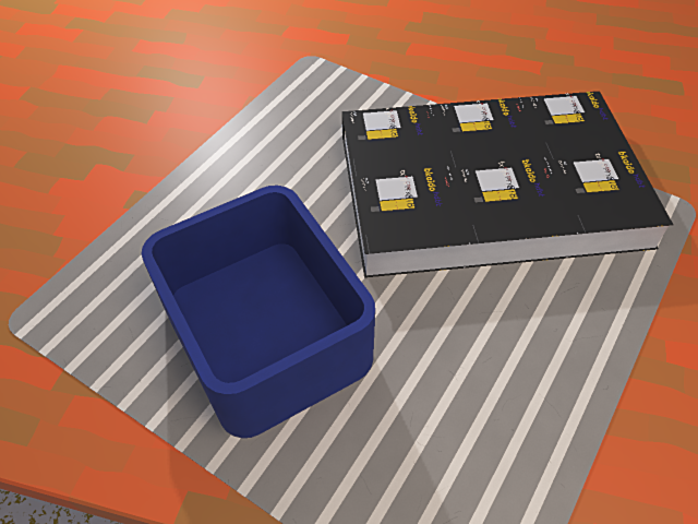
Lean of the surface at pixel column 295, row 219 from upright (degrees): 0
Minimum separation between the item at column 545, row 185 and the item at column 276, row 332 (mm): 30
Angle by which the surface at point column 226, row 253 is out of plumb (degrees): 0
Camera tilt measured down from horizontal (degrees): 53
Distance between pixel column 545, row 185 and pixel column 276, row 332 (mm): 257
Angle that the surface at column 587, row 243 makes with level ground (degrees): 90
